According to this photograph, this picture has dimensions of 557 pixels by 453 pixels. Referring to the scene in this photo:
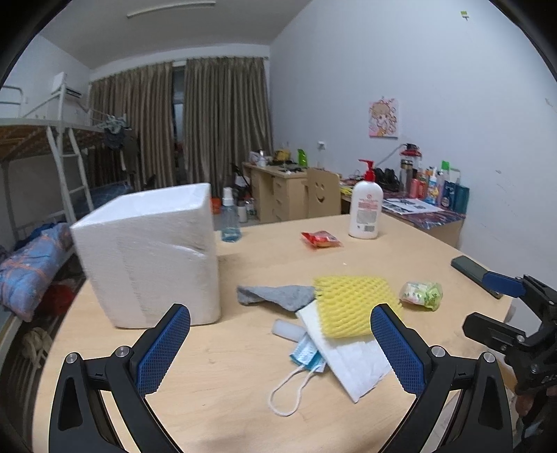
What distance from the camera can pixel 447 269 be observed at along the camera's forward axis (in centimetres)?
37.7

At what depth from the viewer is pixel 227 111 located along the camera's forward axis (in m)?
3.035

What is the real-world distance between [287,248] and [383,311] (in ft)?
1.265

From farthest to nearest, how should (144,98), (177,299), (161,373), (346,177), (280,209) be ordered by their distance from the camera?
(144,98)
(280,209)
(346,177)
(177,299)
(161,373)

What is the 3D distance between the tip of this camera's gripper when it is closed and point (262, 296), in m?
0.161

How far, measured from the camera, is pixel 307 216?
4.651 feet

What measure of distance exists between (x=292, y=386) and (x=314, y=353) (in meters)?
0.042

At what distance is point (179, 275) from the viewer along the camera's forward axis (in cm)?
22.6

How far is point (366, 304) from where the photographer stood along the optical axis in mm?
207

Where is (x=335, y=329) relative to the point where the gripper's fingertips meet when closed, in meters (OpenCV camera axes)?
(0.052, 0.046, 0.053)

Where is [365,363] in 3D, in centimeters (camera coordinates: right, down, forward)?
(8.8, 12.5, 18.4)

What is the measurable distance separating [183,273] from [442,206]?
48.05 inches

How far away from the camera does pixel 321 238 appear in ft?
1.544

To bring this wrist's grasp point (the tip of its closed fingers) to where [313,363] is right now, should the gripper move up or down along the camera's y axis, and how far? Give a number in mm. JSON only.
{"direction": "down", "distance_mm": 93}

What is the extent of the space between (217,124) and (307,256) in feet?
11.383

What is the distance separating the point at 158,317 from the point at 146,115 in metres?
3.774

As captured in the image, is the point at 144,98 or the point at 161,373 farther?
the point at 144,98

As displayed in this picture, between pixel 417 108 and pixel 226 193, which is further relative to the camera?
pixel 417 108

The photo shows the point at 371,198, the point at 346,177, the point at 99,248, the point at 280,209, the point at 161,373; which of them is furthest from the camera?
the point at 280,209

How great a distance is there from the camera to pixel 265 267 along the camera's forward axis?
0.406 m

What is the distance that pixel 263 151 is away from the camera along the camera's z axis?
324.6cm

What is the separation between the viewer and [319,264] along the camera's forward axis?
41.7 cm

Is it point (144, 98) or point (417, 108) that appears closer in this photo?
point (417, 108)

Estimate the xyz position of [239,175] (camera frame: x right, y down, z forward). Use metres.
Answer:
(-0.599, -0.989, 3.002)

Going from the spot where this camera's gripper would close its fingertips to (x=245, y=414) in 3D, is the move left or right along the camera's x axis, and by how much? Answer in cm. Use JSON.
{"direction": "left", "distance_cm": 3.2}

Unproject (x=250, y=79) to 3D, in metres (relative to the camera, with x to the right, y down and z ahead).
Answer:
(-0.518, -2.846, 2.920)

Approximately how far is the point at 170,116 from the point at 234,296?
367.1cm
